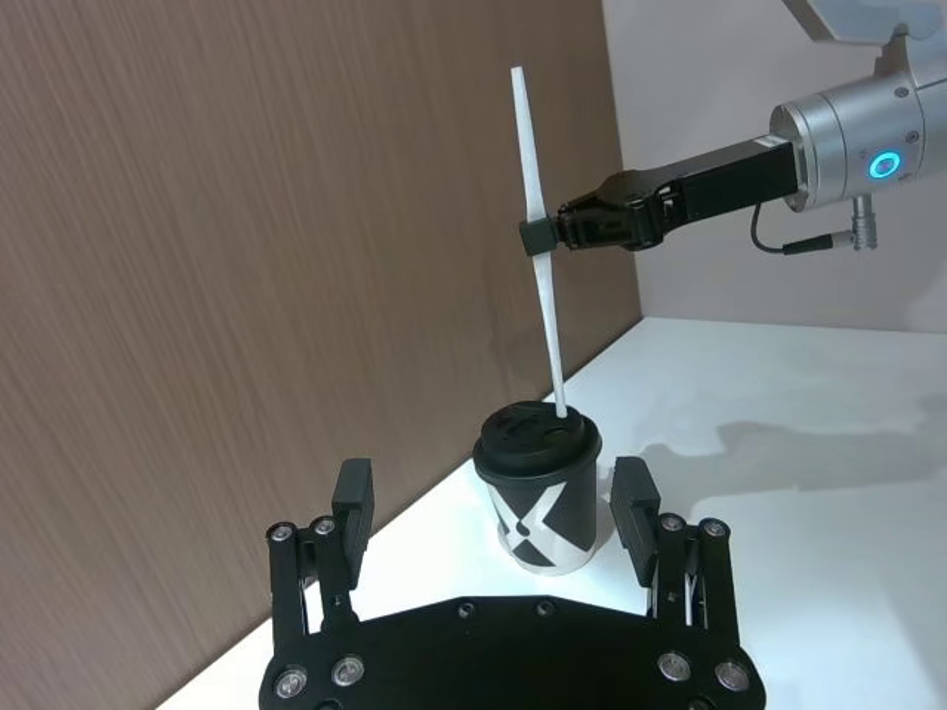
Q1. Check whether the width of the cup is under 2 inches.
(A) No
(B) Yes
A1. A

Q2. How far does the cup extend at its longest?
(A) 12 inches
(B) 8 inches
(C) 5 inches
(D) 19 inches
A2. C

